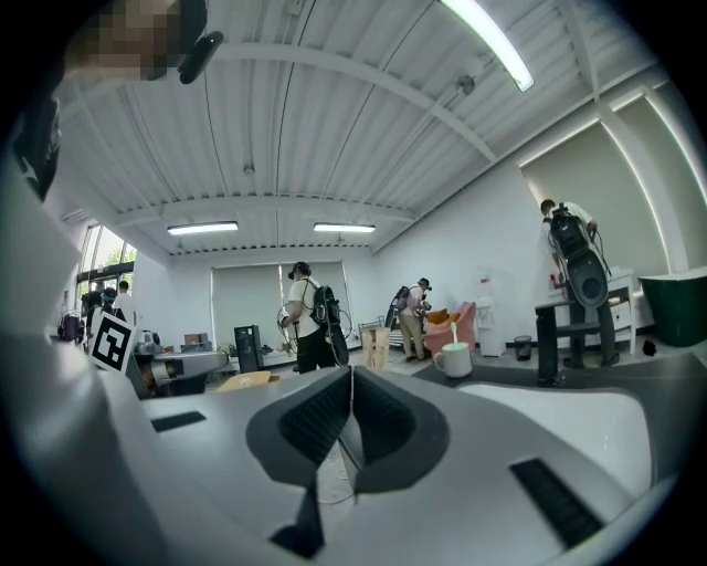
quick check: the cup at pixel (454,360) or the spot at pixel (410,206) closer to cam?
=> The cup at pixel (454,360) is nearer.
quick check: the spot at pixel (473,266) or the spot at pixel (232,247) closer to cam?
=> The spot at pixel (473,266) is nearer.
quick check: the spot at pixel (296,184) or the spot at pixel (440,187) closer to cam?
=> The spot at pixel (296,184) is nearer.
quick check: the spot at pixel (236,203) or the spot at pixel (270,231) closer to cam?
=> The spot at pixel (236,203) is nearer.
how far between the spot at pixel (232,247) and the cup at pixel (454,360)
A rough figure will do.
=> Looks like 15 feet.
